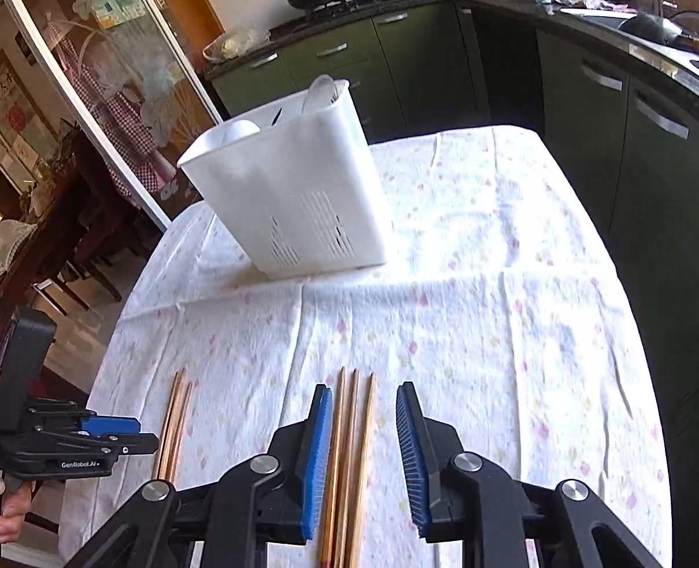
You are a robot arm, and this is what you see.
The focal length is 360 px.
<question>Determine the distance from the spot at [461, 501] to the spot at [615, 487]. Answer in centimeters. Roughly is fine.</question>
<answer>18</answer>
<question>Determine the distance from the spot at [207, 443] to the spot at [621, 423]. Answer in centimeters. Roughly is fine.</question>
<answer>32</answer>
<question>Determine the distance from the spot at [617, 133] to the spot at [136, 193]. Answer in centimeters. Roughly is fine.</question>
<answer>137</answer>
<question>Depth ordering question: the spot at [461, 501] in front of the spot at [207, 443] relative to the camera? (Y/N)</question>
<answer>Y</answer>
